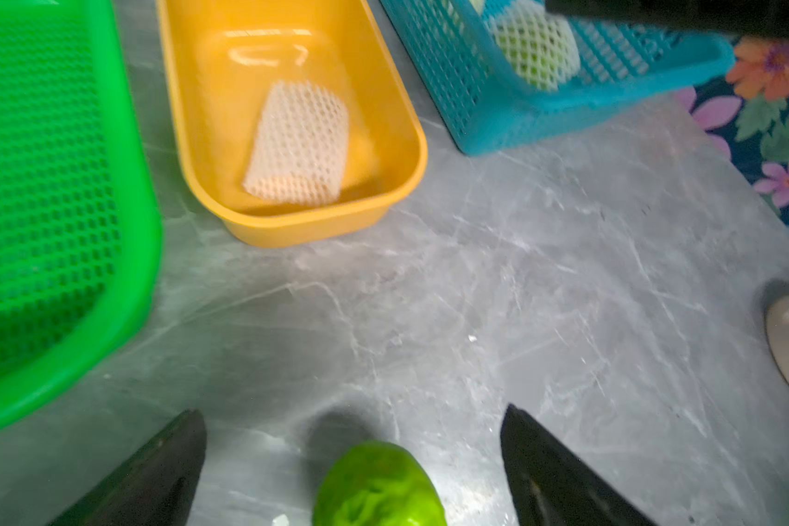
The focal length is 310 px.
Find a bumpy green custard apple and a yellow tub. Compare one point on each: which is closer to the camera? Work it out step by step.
Bumpy green custard apple: pixel (378, 490), depth ~ 14.0 cm
Yellow tub: pixel (255, 28), depth ~ 31.1 cm
Depths: 14.0 < 31.1
Answer: bumpy green custard apple
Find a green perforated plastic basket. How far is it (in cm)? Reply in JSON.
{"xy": [45, 223], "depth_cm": 21.1}
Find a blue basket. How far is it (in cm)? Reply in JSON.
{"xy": [638, 61], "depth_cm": 33.2}
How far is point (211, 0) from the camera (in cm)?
28.4
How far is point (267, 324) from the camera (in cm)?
21.8
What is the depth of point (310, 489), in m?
0.19
